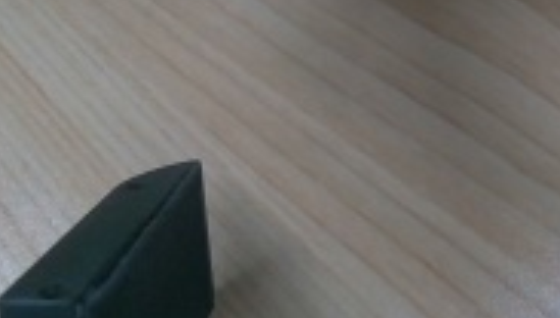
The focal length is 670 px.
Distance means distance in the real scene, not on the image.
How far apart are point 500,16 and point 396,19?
0.02m

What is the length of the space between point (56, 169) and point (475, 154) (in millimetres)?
72

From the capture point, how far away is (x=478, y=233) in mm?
104

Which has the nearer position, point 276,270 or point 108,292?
point 108,292

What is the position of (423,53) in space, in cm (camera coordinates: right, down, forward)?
(2.7, -2.0, 12.3)

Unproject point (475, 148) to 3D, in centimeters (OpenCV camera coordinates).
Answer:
(3.4, -0.2, 11.2)

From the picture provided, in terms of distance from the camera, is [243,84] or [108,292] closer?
[108,292]

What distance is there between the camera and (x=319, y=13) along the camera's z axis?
0.13 meters

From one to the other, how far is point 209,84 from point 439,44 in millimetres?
44

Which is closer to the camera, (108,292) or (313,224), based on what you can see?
(108,292)

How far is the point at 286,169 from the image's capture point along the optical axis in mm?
115

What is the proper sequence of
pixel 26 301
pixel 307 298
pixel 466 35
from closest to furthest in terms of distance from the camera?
pixel 26 301 → pixel 307 298 → pixel 466 35

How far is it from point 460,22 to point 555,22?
19mm

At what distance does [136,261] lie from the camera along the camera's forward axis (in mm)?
69

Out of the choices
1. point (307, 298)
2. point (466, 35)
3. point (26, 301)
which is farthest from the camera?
point (466, 35)

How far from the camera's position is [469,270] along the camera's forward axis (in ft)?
0.33

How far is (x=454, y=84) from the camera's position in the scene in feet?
0.39

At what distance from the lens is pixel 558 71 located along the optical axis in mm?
117

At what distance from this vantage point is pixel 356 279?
4.09 inches

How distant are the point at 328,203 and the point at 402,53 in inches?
1.32

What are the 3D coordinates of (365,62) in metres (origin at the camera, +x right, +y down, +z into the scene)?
(0.016, -0.018, 0.124)

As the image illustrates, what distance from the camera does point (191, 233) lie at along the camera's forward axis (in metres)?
0.08

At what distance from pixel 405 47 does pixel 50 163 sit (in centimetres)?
6.7
